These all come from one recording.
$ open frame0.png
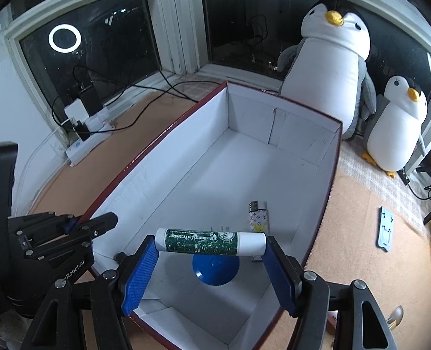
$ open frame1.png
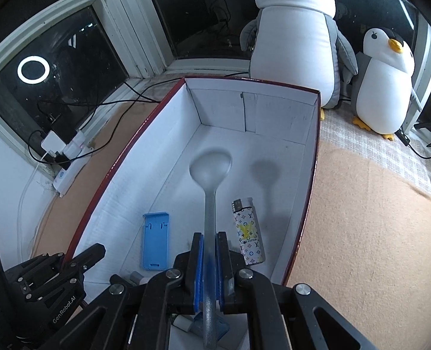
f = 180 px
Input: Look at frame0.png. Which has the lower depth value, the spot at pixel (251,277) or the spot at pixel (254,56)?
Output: spot at pixel (251,277)
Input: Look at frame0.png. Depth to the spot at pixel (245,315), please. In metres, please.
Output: 0.165
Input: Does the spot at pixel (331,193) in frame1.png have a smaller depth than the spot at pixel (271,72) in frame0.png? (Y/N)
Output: Y
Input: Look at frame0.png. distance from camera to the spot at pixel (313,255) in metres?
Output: 0.203
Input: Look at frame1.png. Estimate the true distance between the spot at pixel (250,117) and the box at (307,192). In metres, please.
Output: 0.177
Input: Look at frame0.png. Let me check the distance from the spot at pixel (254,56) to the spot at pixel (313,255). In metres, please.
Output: 0.529
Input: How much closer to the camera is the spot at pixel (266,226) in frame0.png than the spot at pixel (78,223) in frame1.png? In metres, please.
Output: 0.045
